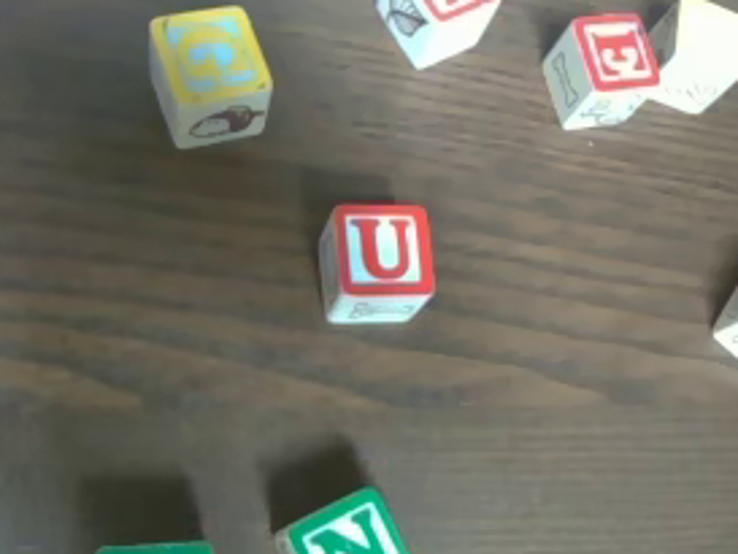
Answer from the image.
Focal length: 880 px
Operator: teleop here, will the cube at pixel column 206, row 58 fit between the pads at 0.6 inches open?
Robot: Nope.
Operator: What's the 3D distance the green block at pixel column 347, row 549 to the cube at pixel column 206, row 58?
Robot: About 6.1 inches.
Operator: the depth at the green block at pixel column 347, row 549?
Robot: About 9.9 inches.
